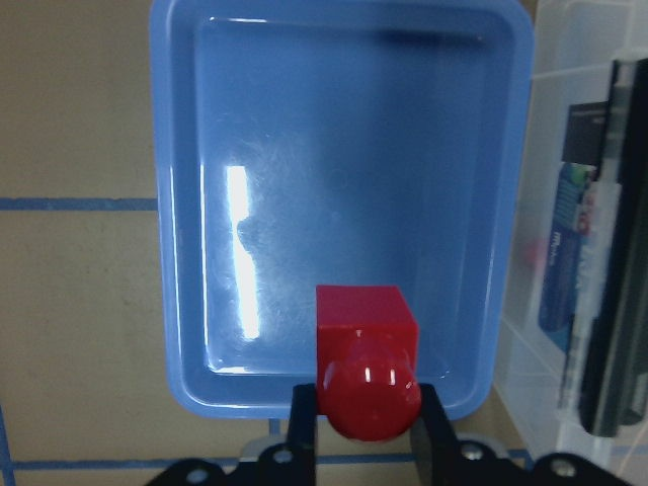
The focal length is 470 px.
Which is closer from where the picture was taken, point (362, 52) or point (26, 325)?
point (362, 52)

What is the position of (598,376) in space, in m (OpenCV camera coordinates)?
(0.143, 0.069, 0.247)

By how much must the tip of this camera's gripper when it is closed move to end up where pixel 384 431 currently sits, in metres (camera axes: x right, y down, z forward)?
(0.004, -0.004, -0.025)

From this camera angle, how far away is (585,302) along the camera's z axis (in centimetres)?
25.4

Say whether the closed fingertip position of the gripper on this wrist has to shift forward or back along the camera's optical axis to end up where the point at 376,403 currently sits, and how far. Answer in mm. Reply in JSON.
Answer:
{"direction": "back", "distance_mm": 25}

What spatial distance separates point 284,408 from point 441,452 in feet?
0.864

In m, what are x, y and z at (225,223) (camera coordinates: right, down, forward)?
(-0.073, -0.016, 0.339)

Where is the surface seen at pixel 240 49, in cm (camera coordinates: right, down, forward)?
(-5.7, -13.1, 31.3)

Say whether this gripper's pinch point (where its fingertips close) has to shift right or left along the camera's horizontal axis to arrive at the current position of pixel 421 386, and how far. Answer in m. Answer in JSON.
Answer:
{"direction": "right", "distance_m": 0.019}

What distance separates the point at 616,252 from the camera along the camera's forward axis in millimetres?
233

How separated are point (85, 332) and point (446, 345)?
0.915ft

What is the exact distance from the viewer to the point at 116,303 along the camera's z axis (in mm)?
353

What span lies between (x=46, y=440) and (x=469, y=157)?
15.74 inches

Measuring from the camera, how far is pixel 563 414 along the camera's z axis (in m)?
0.279

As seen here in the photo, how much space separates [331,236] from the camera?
0.347 m

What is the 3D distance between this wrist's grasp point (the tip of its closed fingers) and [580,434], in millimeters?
178

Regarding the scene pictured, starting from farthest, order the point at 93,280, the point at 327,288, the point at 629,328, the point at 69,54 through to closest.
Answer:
the point at 93,280 → the point at 69,54 → the point at 629,328 → the point at 327,288

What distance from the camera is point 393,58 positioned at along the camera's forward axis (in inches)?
12.57

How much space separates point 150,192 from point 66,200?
0.197ft

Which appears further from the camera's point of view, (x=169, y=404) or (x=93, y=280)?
(x=169, y=404)

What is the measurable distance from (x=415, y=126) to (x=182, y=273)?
192mm

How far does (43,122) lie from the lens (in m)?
0.320

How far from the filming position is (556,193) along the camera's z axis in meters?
0.304

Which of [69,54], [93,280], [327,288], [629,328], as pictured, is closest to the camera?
[327,288]

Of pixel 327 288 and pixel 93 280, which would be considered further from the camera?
pixel 93 280

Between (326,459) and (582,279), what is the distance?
253 millimetres

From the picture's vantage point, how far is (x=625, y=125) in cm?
22.6
